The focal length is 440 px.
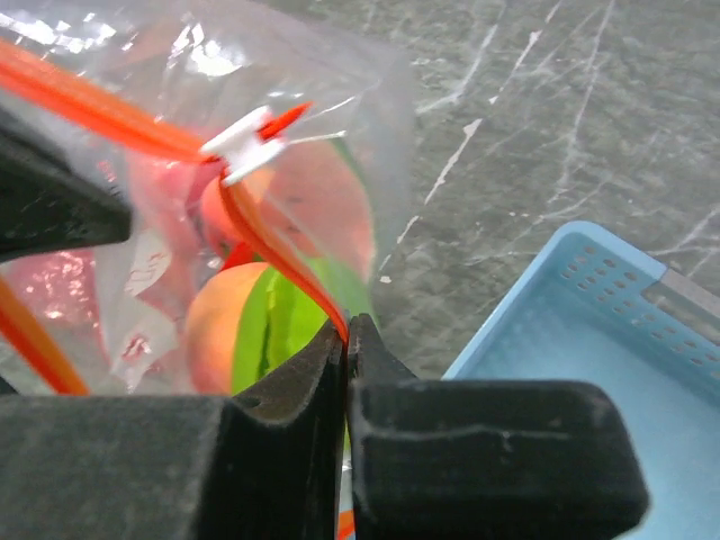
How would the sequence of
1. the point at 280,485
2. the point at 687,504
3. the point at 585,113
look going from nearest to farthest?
the point at 280,485
the point at 687,504
the point at 585,113

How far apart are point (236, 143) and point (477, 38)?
1.381ft

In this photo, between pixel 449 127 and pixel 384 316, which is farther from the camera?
pixel 449 127

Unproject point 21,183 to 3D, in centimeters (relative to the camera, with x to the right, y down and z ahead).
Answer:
(-9.0, -2.1, 11.3)

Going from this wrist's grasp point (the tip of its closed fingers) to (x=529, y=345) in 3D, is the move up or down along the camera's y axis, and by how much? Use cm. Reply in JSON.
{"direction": "down", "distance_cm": 4.4}

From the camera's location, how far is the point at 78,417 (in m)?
0.033

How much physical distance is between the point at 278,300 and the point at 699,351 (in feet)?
0.923

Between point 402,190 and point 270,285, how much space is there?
0.767 feet

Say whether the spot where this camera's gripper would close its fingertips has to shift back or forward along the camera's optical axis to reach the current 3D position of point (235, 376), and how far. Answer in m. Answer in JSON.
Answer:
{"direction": "forward", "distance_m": 0.032}

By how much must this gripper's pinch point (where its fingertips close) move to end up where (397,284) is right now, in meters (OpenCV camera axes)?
(0.027, -0.003, 0.219)

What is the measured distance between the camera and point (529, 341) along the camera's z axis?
0.339 m

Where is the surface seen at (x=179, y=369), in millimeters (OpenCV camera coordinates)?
(-86, 47, 199)

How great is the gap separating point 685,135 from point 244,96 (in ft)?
1.311

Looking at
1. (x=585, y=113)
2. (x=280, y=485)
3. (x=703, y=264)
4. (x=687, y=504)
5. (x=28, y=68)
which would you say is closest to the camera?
(x=280, y=485)

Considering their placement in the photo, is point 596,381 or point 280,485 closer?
point 280,485

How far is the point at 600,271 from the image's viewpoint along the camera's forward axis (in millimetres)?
297

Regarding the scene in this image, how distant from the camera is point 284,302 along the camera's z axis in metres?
0.183

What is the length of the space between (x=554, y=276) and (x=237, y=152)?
0.306 meters

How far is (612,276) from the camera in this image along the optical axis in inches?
11.52

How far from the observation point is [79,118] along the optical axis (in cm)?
8.7

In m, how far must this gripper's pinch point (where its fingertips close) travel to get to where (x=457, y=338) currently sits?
0.217

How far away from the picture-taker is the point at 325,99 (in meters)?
0.422

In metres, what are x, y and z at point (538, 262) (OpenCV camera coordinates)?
(0.106, -0.003, 0.275)

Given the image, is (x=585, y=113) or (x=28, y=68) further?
(x=585, y=113)

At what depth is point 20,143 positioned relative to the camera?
114mm

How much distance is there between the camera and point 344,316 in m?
0.132

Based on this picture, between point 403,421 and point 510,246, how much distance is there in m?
0.351
